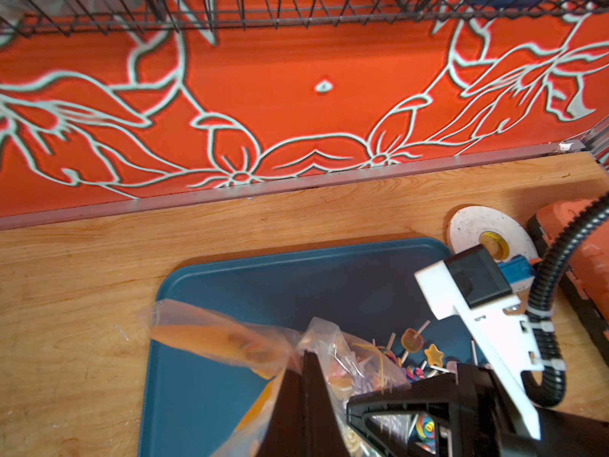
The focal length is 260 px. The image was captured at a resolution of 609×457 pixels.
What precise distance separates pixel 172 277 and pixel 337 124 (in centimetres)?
28.3

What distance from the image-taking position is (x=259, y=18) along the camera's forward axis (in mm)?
229

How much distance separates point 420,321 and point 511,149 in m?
0.388

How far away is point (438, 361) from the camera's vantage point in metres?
0.299

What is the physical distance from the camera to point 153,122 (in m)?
0.287

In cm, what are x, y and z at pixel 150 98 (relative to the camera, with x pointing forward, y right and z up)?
(26.5, -16.4, 12.9)

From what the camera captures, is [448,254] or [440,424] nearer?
[440,424]

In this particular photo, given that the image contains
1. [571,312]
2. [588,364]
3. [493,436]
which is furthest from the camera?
[571,312]

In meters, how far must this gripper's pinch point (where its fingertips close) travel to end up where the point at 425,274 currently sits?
0.117

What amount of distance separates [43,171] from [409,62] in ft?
1.510

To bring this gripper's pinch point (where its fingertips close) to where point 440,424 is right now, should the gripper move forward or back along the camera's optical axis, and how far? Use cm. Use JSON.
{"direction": "forward", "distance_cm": 7.6}

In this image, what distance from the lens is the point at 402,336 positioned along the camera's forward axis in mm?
307

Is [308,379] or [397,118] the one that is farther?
[397,118]

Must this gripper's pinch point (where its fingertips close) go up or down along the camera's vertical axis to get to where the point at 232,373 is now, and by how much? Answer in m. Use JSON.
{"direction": "down", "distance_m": 0.098}

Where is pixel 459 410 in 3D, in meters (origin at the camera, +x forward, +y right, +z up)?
(0.163, 0.095, -0.105)

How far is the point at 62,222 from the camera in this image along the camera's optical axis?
0.336 m

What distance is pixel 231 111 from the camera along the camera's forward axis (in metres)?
0.298

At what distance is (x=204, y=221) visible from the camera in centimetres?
35.5

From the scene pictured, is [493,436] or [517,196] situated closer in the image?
[493,436]

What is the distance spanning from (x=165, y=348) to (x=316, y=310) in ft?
0.567

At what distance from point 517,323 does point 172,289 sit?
326mm

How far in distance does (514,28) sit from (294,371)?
1.355 ft

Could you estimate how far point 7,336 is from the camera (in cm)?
27.5

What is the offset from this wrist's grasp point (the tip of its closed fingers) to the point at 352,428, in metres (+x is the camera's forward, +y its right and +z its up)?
(0.111, 0.040, -0.100)

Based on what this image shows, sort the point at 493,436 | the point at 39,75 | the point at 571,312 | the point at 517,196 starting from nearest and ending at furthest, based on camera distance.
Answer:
the point at 493,436 < the point at 39,75 < the point at 571,312 < the point at 517,196

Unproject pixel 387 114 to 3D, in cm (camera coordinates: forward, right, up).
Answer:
(35.5, 11.5, 14.9)

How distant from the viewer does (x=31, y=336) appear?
10.92 inches
